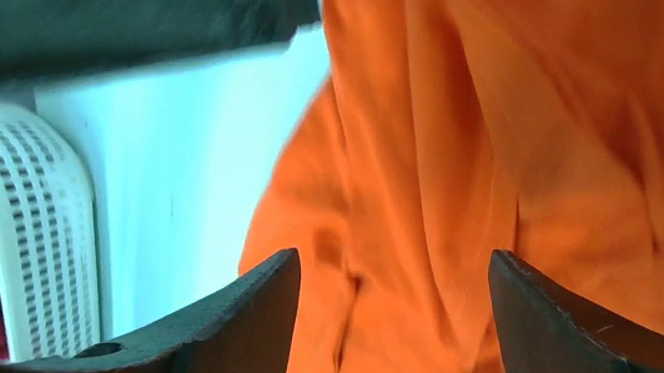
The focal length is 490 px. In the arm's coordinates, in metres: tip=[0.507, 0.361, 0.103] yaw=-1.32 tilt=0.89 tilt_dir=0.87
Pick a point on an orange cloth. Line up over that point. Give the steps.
Orange cloth: pixel (559, 85)
Going straight down, the gripper lands at: (491, 217)
Gap right in the picture ~ 0.030 m
Gap up in the picture ~ 0.053 m
Picture right, in the arm's axes = (cos(yaw), sin(yaw)) = (cos(-1.32), sin(-1.32)) = (0.248, -0.969)
Picture up, in the arm's axes = (-sin(yaw), cos(yaw)) = (0.969, 0.248)
Move = gap right * picture right + gap up * picture up = 0.030 * (0.248, -0.969) + 0.053 * (0.969, 0.248) = (0.059, -0.016) m
Target = tip + move = (0.507, 0.361) + (0.059, -0.016) = (0.566, 0.345) m
Length of the move = sqrt(0.059**2 + (-0.016)**2) = 0.061 m
Lined up before moving (within 0.02 m)? 0.061 >= 0.02, so no
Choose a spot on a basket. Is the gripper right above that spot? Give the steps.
Basket: pixel (44, 235)
Going straight down, the gripper lands at: (491, 217)
Gap right in the picture ~ -0.395 m
Gap up in the picture ~ -0.061 m
Picture right, in the arm's axes = (cos(yaw), sin(yaw)) = (cos(-1.32), sin(-1.32)) = (0.248, -0.969)
Picture up, in the arm's axes = (-sin(yaw), cos(yaw)) = (0.969, 0.248)
Move = gap right * picture right + gap up * picture up = -0.395 * (0.248, -0.969) + (-0.061) * (0.969, 0.248) = (-0.157, 0.368) m
Target = tip + move = (0.507, 0.361) + (-0.157, 0.368) = (0.350, 0.729) m
Length of the move = sqrt((-0.157)**2 + 0.368**2) = 0.400 m
Lined up (within 0.02 m)? 0.400 >= 0.02, so no
